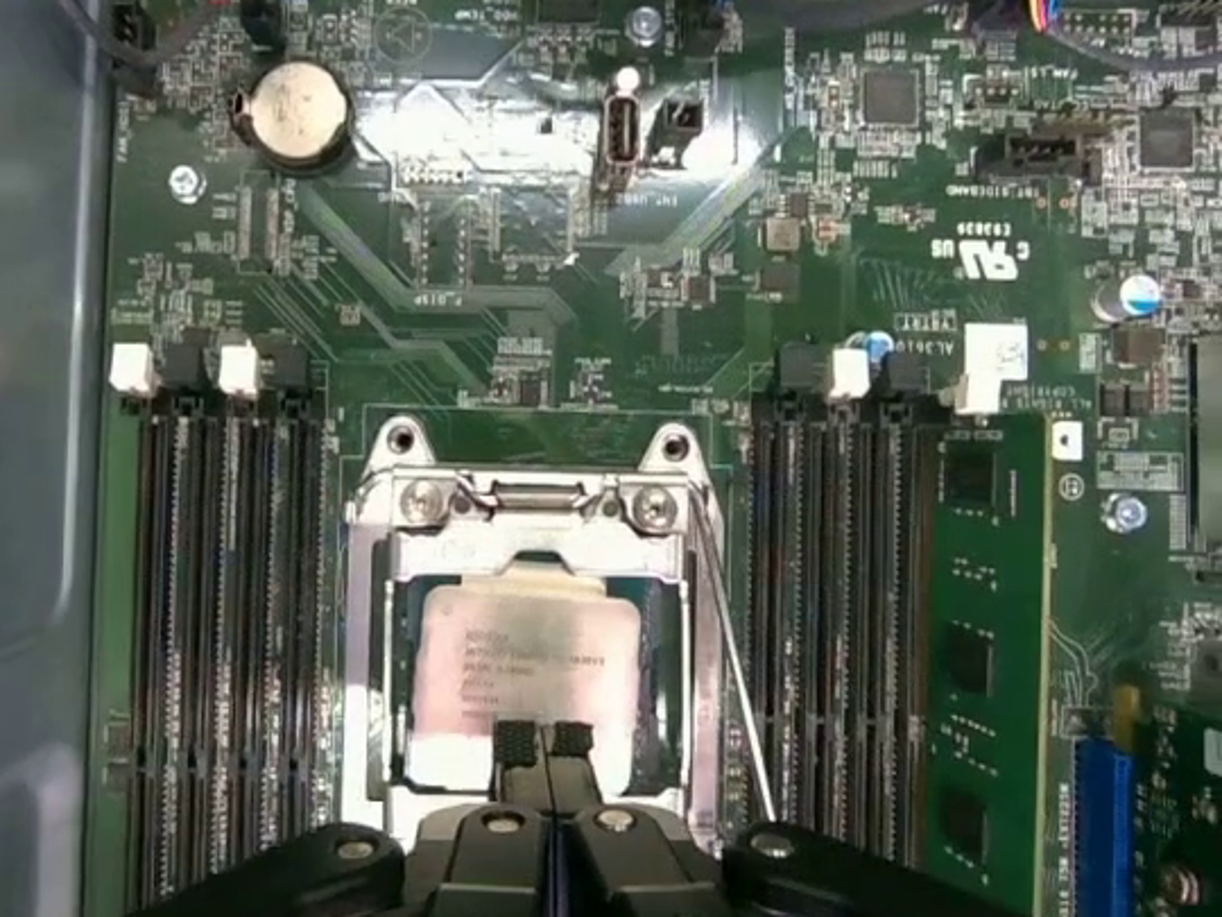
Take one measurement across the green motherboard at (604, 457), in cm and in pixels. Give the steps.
Actual size ≈ 22.6 cm
Edges: (105, 450), (1205, 467)
Size in pixels = √((1205 − 105)² + (467 − 450)²) = 1100 px
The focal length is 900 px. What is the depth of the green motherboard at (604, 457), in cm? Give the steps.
Depth = focal length × actual size ÷ size in pixels = 900 × 22.6 ÷ 1100 = 18.5 cm
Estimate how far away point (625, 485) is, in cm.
17.9
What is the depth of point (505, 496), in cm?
17.8
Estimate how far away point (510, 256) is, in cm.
18.5
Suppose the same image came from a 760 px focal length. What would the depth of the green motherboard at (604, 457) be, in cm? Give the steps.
Depth = focal length × actual size ÷ size in pixels = 760 × 22.6 ÷ 1100 = 15.6 cm
